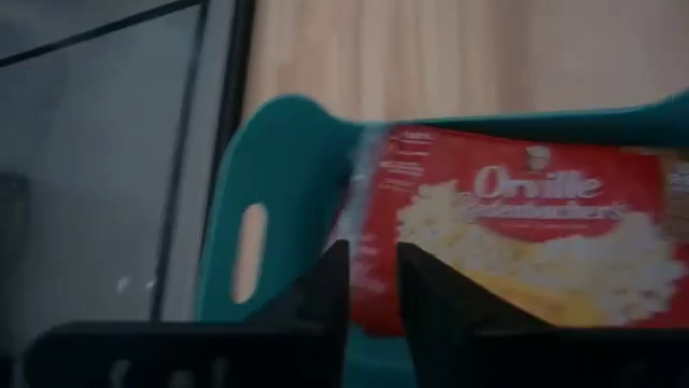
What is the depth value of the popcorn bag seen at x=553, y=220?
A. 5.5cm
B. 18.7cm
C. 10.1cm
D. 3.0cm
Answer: B
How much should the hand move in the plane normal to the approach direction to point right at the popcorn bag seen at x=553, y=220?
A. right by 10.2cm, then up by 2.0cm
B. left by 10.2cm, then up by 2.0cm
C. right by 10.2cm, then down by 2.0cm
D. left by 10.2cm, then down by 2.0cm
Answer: C
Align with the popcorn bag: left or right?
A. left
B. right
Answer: B
